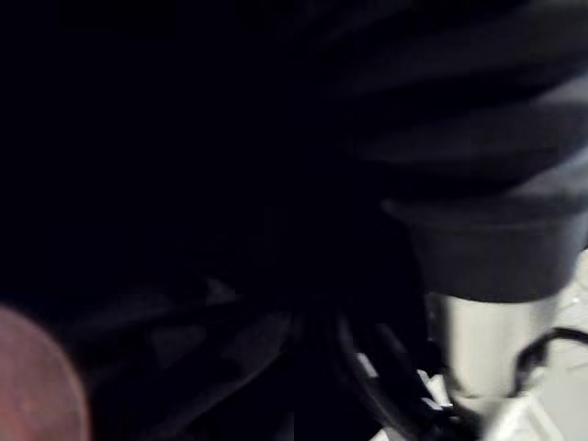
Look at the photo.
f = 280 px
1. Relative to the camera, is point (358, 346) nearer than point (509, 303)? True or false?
False
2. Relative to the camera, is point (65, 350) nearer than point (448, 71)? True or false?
False
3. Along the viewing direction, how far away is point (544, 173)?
Roughly 87 mm
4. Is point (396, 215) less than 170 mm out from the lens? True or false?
True
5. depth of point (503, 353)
Roughly 86 mm
